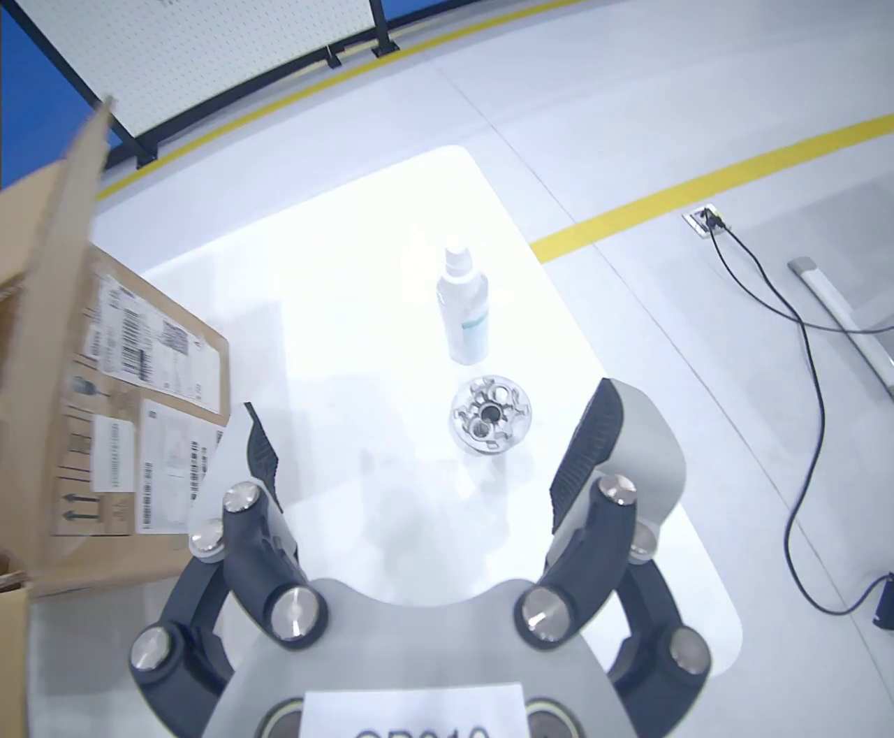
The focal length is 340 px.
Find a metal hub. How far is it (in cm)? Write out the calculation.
Pixel: (489, 411)
Edge pixels: (451, 414), (531, 414)
Apparent span = 531 − 451 = 80 px
Physical span ≈ 5.7 cm
Depth = focal length × physical span ÷ apparent span = 340 × 5.7 ÷ 80 = 24.2 cm
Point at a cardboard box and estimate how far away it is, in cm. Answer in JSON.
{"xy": [116, 383], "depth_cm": 22.6}
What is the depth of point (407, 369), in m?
0.322
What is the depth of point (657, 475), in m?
0.076
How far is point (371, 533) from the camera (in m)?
0.277
